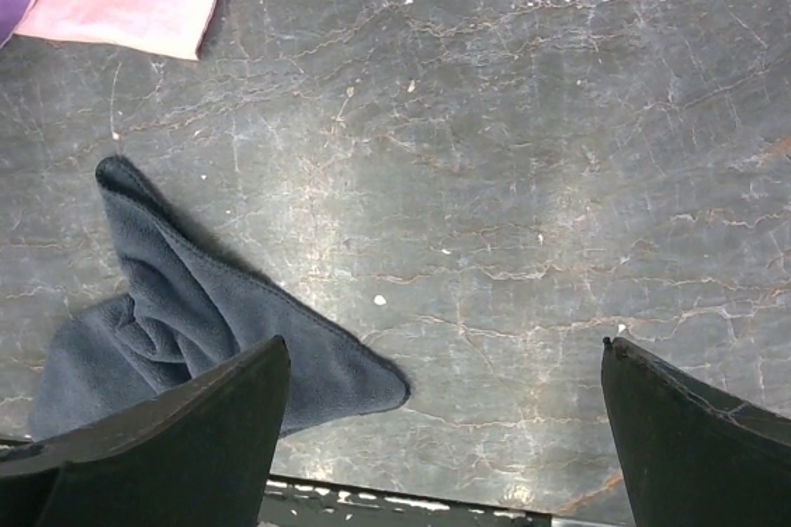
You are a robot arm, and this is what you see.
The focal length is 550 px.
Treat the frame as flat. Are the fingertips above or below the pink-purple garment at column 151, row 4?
below
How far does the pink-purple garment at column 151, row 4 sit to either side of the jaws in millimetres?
left 169
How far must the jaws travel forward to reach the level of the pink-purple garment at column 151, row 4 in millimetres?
247
